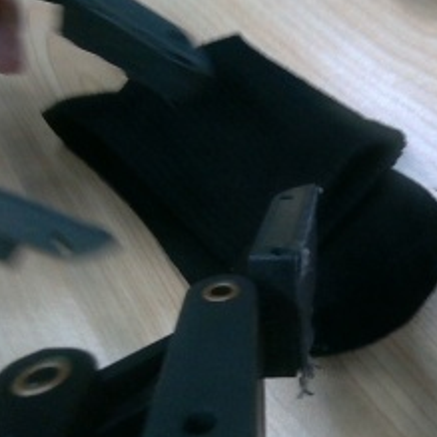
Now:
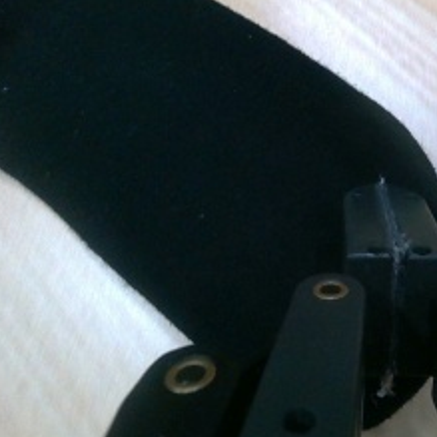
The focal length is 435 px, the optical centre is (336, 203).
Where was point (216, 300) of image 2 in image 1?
out of view
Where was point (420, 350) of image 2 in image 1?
on the gripper
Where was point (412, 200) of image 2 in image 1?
on the gripper
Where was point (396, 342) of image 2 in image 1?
moved
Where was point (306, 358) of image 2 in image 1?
on the gripper
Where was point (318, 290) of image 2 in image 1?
on the gripper
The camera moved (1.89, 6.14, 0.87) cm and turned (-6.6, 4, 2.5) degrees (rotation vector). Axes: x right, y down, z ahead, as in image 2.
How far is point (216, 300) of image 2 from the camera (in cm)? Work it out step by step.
In image 1: out of view, so can't triangulate
Depth ≈ 9.3 cm
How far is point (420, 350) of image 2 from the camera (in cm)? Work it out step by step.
In image 1: it moves with the camera, so can't triangulate
Depth ≈ 7.7 cm
